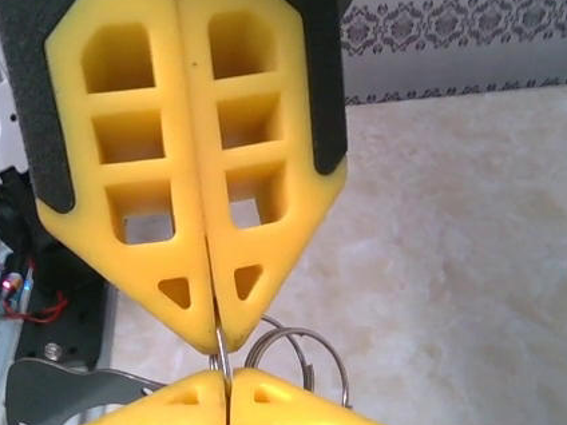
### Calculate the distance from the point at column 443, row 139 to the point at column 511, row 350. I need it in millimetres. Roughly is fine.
285mm

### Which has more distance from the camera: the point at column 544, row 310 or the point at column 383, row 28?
the point at column 383, row 28

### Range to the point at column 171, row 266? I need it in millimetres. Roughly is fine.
85mm

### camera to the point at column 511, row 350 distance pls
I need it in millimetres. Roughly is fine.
444mm

